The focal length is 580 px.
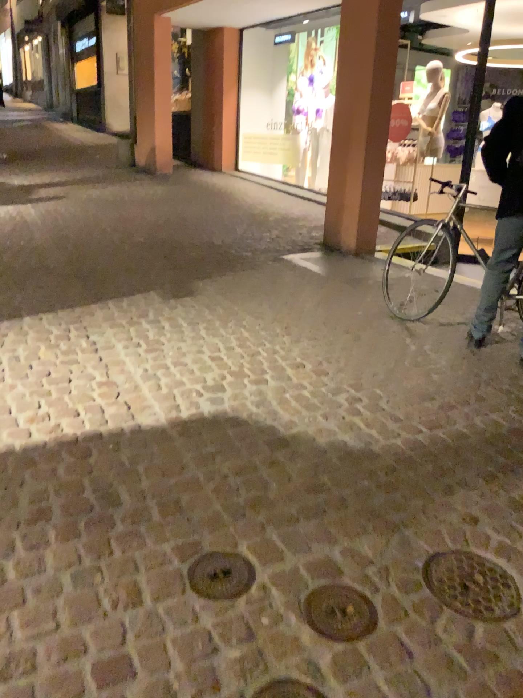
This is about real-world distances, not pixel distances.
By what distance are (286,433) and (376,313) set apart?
1.74 m

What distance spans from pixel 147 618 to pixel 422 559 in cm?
88

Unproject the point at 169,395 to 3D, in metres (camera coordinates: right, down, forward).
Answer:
(-0.44, 0.26, 2.76)

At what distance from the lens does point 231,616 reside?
159 cm

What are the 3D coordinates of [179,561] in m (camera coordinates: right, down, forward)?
(-0.25, 0.67, 1.77)

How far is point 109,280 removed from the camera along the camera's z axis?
432 cm

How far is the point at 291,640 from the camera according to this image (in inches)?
60.4

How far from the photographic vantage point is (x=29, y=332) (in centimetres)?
333

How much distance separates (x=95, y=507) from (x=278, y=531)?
24.7 inches

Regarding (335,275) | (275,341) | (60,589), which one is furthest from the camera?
(335,275)

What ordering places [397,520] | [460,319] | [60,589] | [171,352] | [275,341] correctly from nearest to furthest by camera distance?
[60,589] < [397,520] < [171,352] < [275,341] < [460,319]

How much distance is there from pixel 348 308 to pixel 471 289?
2.70 feet

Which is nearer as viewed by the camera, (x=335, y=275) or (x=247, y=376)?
(x=247, y=376)

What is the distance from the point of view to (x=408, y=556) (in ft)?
6.11

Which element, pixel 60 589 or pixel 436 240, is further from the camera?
pixel 436 240

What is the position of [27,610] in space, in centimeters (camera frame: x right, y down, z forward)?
(-63, 72, 156)

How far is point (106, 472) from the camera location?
2174 millimetres

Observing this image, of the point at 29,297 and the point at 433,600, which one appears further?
the point at 29,297

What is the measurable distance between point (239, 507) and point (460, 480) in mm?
892

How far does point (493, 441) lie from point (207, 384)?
136 cm

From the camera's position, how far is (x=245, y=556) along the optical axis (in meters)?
1.81

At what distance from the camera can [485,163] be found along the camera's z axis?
319 centimetres

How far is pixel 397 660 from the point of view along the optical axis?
1.49 metres
